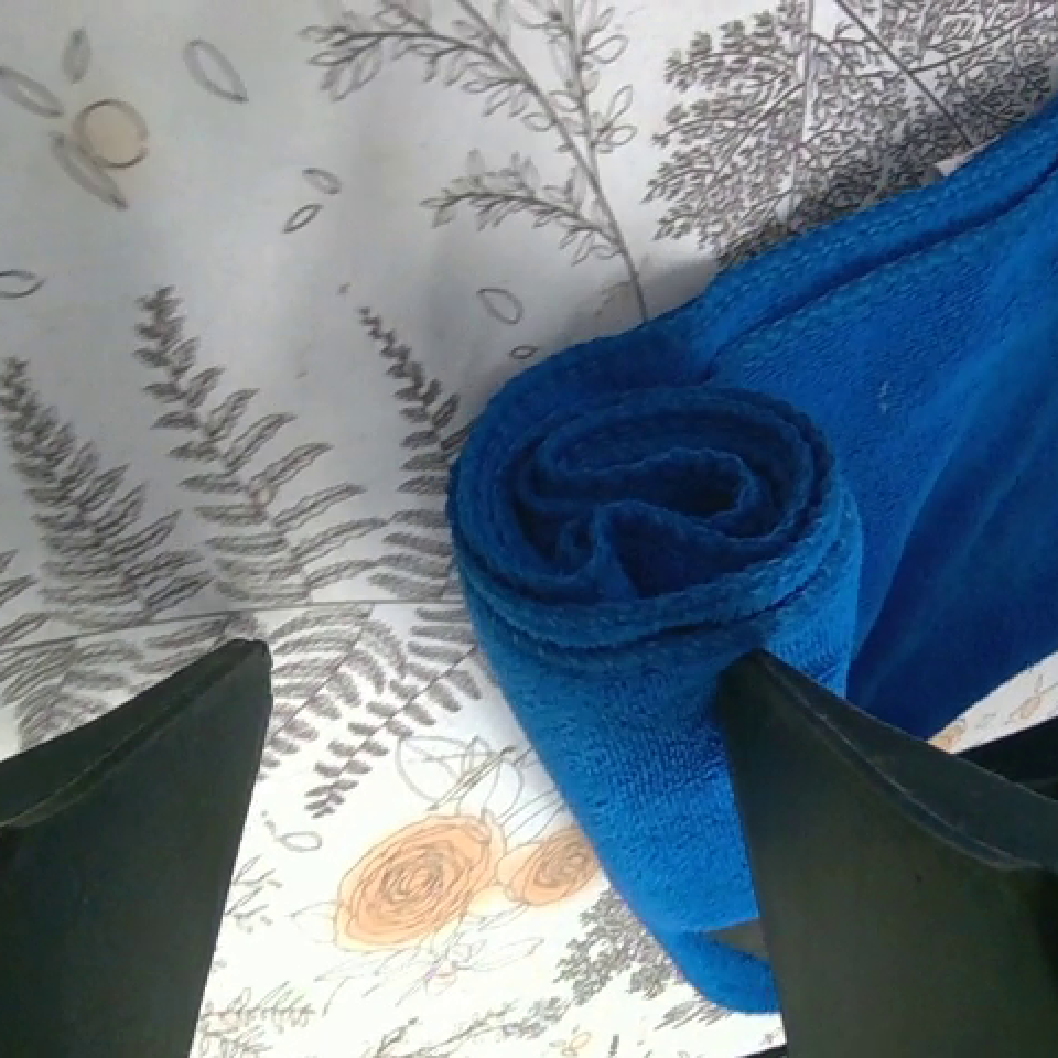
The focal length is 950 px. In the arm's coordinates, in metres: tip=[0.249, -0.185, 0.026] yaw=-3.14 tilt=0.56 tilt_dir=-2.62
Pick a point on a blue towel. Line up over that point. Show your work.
Blue towel: pixel (805, 474)
Spot straight below the gripper: (492, 662)
Gap right in the picture ≈ 0.047 m
Gap up in the picture ≈ 0.027 m
Picture right, in the arm's axes = (cos(yaw), sin(yaw)) = (cos(-3.14), sin(-3.14)) = (-1.000, -0.002)
Picture up, in the arm's axes = (-sin(yaw), cos(yaw)) = (0.002, -1.000)
Move = gap right * picture right + gap up * picture up = 0.047 * (-1.000, -0.002) + 0.027 * (0.002, -1.000) = (-0.047, -0.027) m
Goal = tip + move = (0.249, -0.185) + (-0.047, -0.027) = (0.202, -0.212) m
Length of the move = sqrt((-0.047)^2 + (-0.027)^2) = 0.054 m
Lined up before moving (within 0.02 m)? 0.054 >= 0.02, so no
